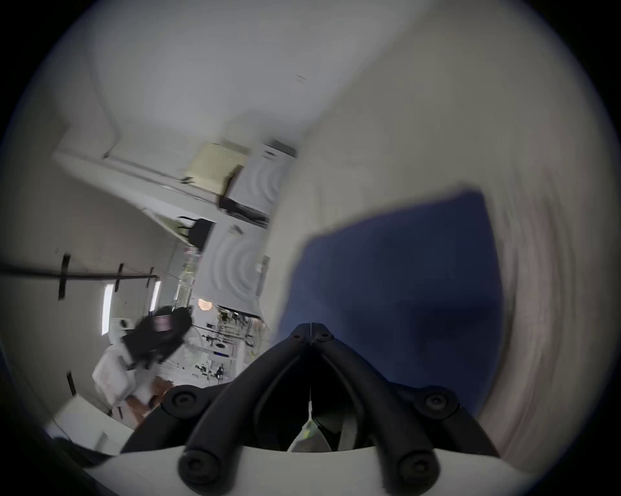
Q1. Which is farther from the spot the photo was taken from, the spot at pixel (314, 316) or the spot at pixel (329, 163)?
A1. The spot at pixel (329, 163)

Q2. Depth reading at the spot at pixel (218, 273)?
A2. 1.011 meters

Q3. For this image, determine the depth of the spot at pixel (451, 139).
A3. 0.102 meters

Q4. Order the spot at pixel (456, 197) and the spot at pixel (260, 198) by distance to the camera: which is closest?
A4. The spot at pixel (456, 197)

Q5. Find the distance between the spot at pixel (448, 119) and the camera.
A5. 0.103 meters

